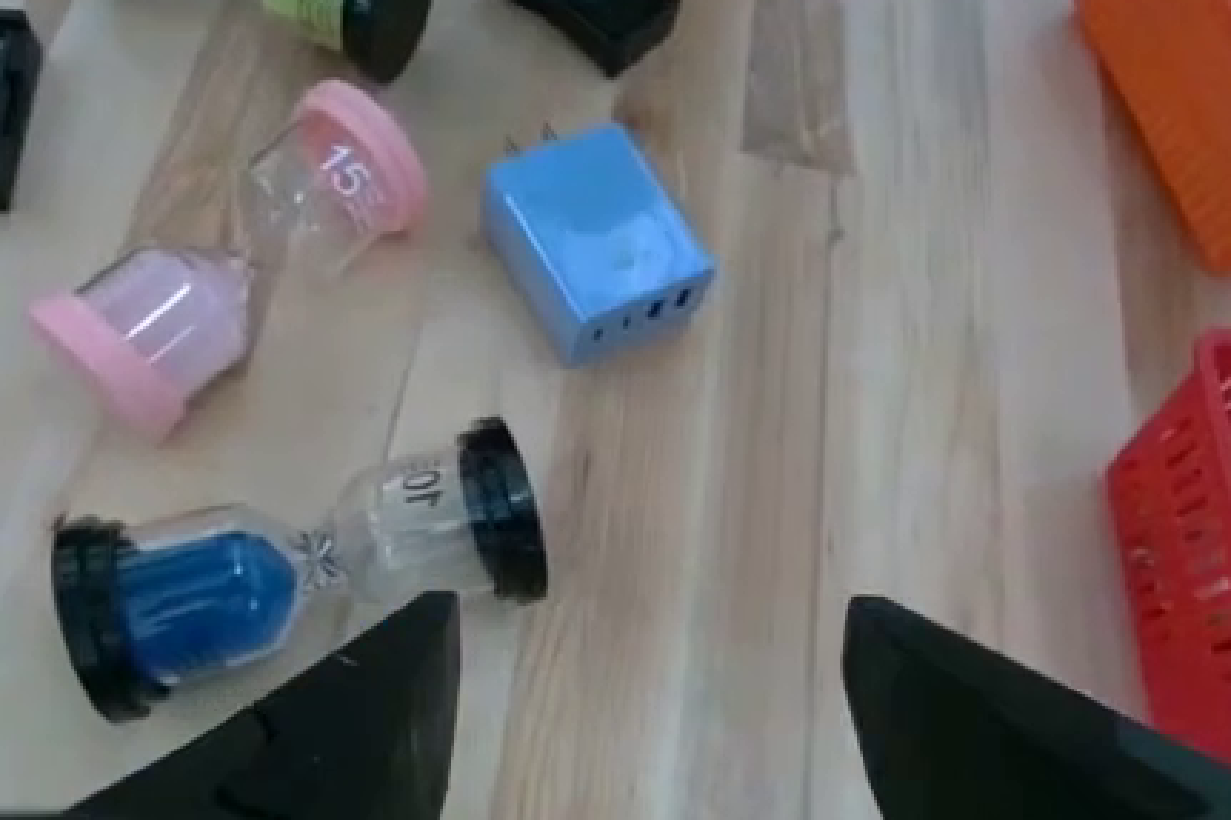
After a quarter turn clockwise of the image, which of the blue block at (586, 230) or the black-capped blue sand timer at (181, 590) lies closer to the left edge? the black-capped blue sand timer
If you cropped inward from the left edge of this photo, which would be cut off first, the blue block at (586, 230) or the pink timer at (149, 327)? the pink timer
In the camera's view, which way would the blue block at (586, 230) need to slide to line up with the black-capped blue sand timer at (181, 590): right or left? left
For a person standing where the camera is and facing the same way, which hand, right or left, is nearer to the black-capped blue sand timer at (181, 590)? left
